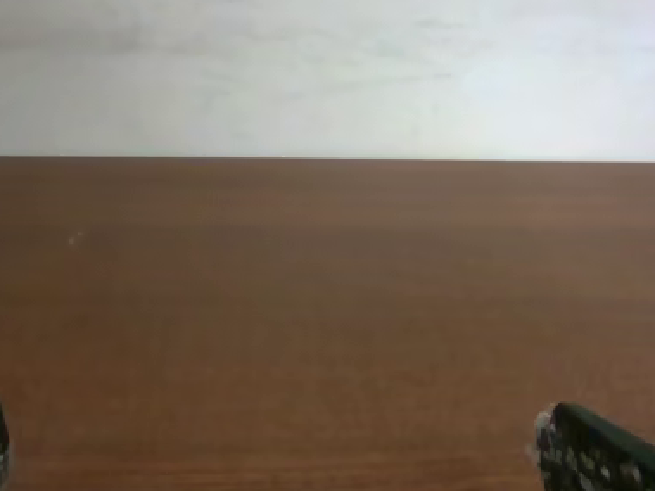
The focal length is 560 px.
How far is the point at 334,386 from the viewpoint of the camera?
337 mm

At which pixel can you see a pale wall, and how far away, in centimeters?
(286,21), 55.2 centimeters

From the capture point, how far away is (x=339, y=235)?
486mm

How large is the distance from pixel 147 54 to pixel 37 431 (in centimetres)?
39.8

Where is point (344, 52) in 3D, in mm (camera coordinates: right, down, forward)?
(17, -197, 571)

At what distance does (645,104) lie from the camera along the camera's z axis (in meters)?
0.62

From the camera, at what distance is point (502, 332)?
1.273ft

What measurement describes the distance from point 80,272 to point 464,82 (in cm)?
42.3

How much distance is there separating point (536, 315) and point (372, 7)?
1.096 ft

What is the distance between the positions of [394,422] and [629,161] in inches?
19.36

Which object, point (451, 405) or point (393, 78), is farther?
point (393, 78)

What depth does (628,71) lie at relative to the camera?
0.60 meters

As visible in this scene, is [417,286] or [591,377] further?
[417,286]

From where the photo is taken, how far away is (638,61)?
0.60 m

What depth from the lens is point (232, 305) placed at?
0.40 meters

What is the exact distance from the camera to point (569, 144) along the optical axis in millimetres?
641

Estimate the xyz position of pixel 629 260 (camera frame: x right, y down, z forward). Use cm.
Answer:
(24.5, 1.2, 47.5)

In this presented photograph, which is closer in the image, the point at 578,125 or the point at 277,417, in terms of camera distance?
the point at 277,417
